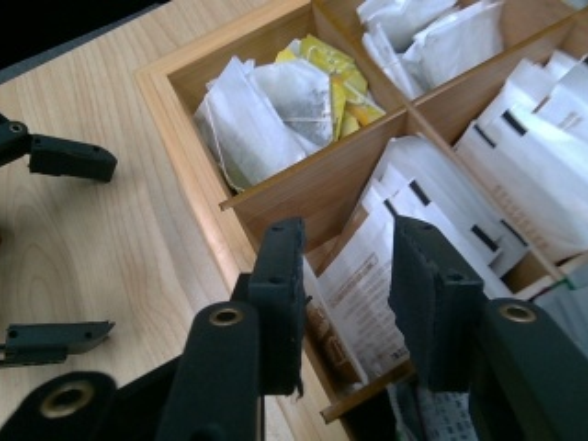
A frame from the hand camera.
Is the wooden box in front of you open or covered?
It is open, with its compartments exposed from above.
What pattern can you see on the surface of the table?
The table has a light wood-grain pattern.
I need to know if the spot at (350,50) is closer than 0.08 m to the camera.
No
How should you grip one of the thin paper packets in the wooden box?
Gently, by its edge.
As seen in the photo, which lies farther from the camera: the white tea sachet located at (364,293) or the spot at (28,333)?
The spot at (28,333)
